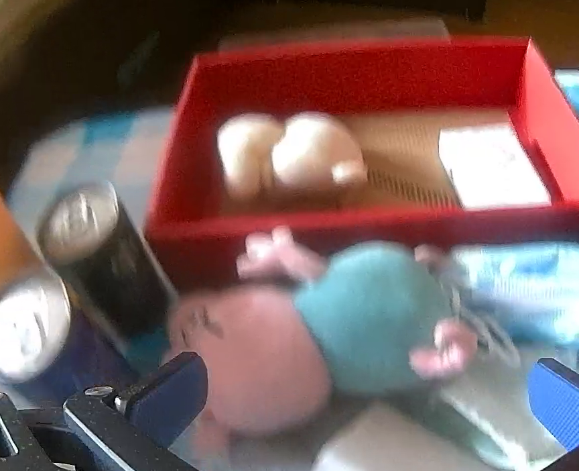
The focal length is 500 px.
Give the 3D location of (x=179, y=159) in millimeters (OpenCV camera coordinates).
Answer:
(-77, -52, 338)

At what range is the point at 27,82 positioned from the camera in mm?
562

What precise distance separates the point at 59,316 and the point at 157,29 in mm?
744

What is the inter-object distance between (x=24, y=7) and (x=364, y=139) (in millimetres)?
459

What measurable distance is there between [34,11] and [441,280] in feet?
1.929

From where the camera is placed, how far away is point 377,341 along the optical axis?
0.227 m

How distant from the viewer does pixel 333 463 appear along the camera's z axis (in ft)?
0.675

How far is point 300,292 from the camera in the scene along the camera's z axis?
25.2cm

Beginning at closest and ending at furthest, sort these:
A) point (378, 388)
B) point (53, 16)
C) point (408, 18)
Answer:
1. point (378, 388)
2. point (53, 16)
3. point (408, 18)

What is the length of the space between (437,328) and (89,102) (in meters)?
0.661

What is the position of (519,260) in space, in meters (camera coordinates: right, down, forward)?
(0.129, 0.014, 0.262)

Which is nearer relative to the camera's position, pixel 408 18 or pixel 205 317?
pixel 205 317

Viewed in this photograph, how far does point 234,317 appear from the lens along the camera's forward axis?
24.2 centimetres

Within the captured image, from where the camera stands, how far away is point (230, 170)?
0.331m

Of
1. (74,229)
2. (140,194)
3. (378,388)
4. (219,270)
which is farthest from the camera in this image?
(140,194)

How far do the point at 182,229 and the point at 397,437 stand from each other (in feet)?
0.529

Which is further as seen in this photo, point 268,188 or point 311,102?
point 311,102

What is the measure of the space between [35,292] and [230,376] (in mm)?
100

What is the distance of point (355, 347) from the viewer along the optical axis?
0.755ft

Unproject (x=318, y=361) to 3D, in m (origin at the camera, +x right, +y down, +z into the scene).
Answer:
(0.013, 0.060, 0.235)

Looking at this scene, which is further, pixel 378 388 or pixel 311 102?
pixel 311 102

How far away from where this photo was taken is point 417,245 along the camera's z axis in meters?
0.283

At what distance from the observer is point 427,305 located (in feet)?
0.763
